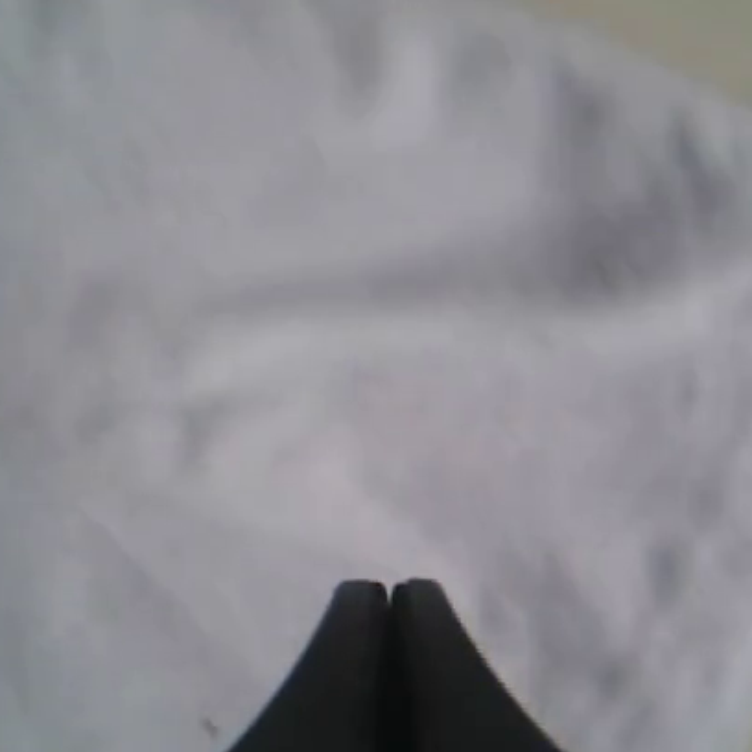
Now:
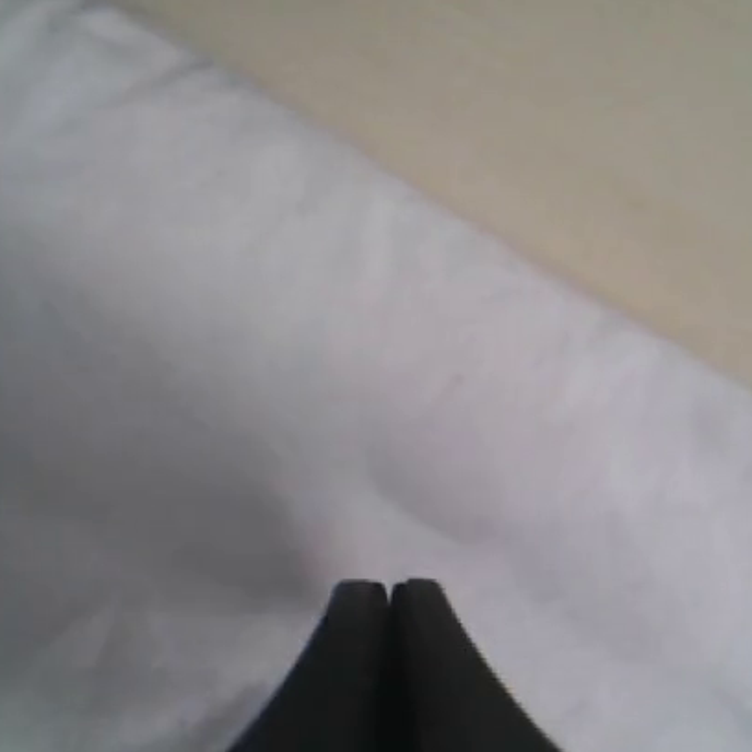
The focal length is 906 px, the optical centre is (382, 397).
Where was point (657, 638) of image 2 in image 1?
[129, 54]
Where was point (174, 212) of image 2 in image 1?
out of view
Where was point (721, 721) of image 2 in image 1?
[186, 107]
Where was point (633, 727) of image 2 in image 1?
[123, 125]
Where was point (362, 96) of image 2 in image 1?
out of view
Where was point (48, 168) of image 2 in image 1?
out of view
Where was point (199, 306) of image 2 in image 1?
out of view
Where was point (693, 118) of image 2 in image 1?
out of view
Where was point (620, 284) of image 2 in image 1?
out of view
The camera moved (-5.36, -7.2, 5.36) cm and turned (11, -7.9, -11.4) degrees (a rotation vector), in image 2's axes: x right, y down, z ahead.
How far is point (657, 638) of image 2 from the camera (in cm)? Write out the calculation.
Match in image 1: (129, 54)
Lens distortion: small
Without the rotation = (129, 54) rotated by (-11, 7.9, 11.4) degrees = (319, 219)
Shift in y = 219 − 638 = -419 px
Pixels from centre = 219 − 397 = -178 px
Depth = (focal length × move down − pixels from centre × move ahead) ÷ shift = (906 × (-7.2) − (-178) × 5.36) ÷ (-419) = (-6523.2 − (-954.08)) ÷ (-419) = -5569.12 ÷ (-419) = 13.3 cm
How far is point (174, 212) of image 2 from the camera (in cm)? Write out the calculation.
Match in image 1: out of view, so can't triangulate
Depth ≈ 15.7 cm
